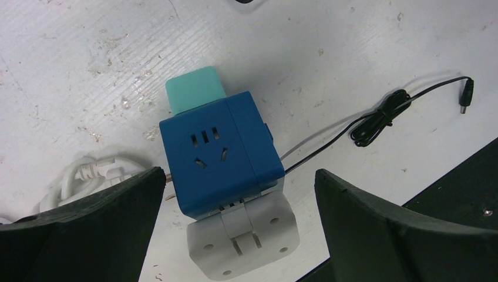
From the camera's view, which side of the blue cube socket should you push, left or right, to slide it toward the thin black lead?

Left

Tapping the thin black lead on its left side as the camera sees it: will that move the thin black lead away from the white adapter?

Yes

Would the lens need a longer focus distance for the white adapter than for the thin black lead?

No

